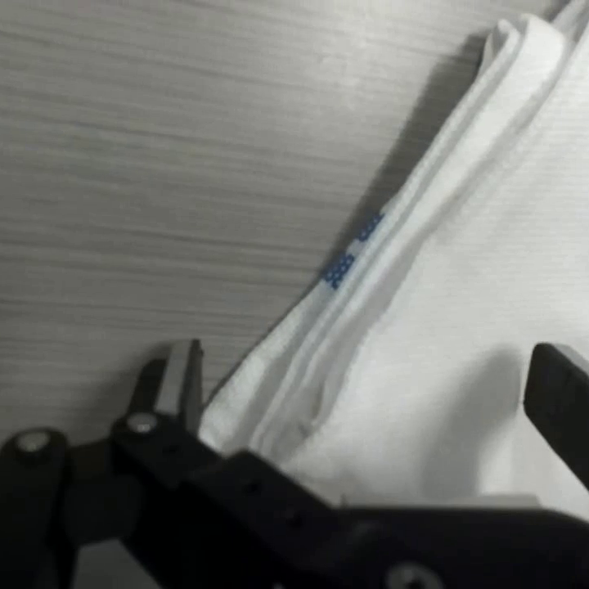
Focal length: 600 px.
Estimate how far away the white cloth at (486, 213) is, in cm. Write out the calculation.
Physical size ≈ 12.2 cm
Edges: (486, 50), (486, 492)
Apparent size = 492 - 50 = 442 px
Distance = focal length · physical size / apparent size = 600 · 12.2 / 442 = 16.6 cm
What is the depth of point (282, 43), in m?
0.150
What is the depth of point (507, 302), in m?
0.159
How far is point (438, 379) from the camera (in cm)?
15.6
